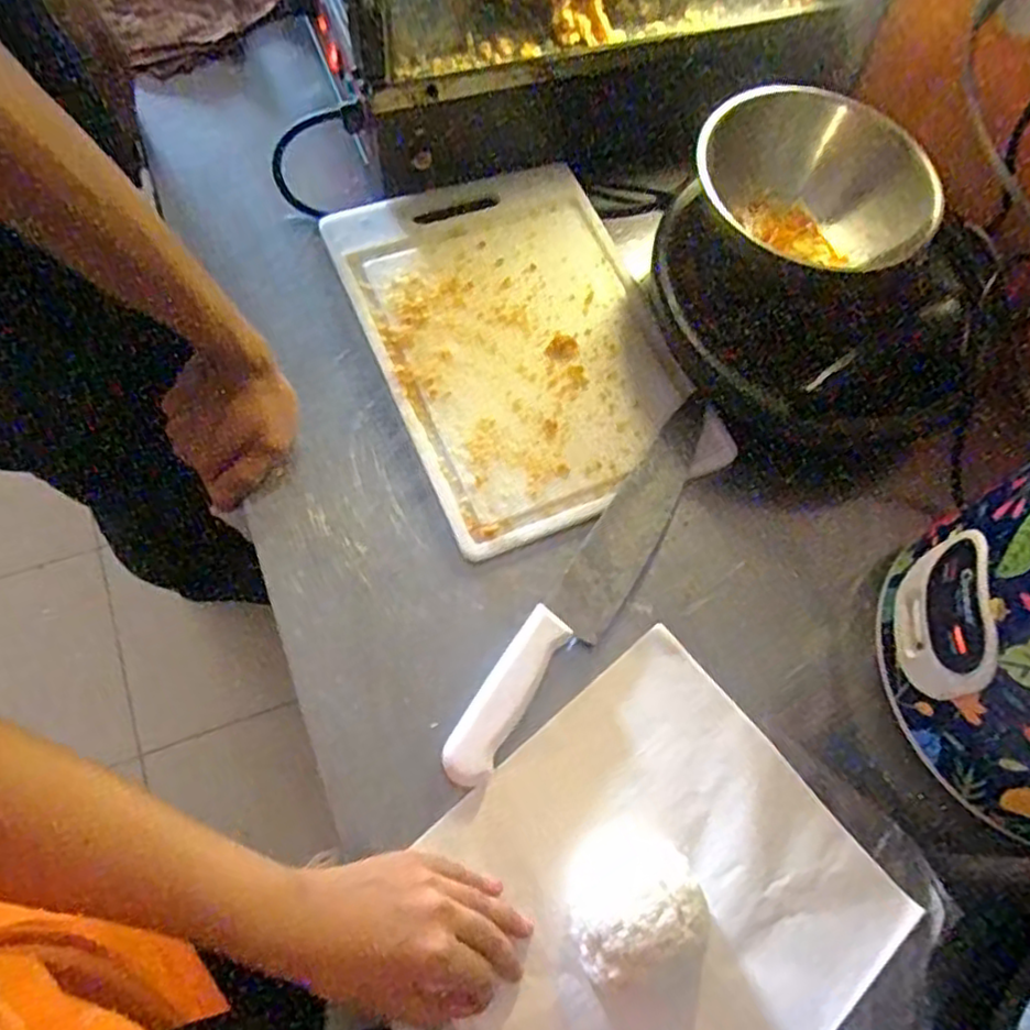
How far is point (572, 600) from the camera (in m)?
0.538
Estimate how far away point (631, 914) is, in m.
0.437
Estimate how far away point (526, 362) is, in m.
0.623
